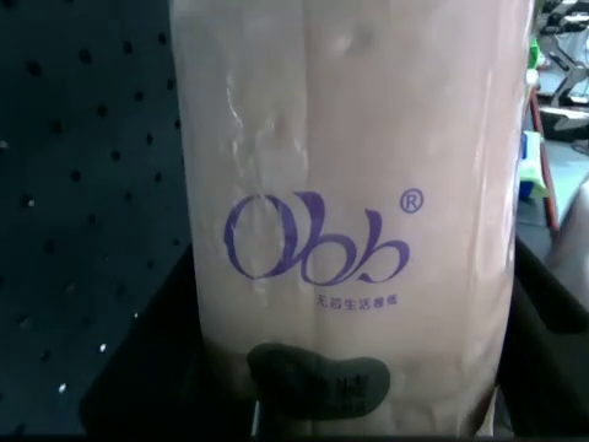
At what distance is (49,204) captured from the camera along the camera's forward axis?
0.217 metres

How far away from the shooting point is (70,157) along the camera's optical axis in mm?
221

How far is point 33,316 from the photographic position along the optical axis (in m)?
0.220

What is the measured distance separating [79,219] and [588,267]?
25.4 cm

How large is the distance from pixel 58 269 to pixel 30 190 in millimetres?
46

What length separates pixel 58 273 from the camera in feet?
0.749

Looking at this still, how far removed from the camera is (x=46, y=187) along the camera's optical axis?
0.213 metres

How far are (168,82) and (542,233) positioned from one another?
0.495 meters

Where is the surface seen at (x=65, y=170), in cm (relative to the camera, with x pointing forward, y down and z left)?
(22.0, -2.6, 11.8)

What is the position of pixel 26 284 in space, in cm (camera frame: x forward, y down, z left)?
(21.4, 3.2, 13.4)

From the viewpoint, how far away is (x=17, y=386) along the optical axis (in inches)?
8.65

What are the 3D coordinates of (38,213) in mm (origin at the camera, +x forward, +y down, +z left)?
(213, -4, 127)

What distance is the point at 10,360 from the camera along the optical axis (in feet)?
0.704

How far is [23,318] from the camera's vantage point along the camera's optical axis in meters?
0.218

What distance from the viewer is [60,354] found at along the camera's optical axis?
23.7 cm
